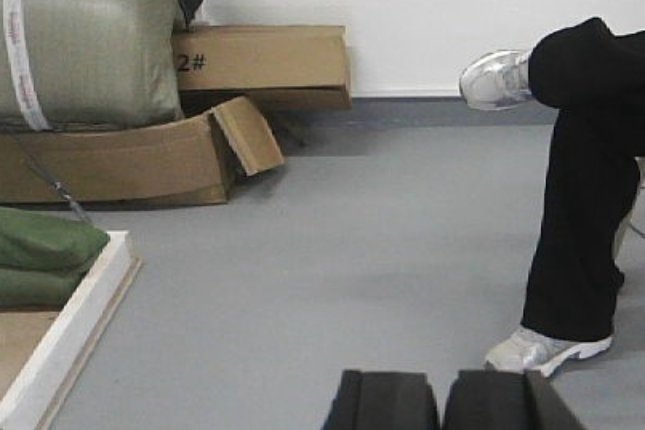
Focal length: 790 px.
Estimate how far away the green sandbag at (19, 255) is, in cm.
165.5
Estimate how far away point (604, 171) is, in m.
1.389
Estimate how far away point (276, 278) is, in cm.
184.7
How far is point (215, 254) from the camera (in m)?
1.944
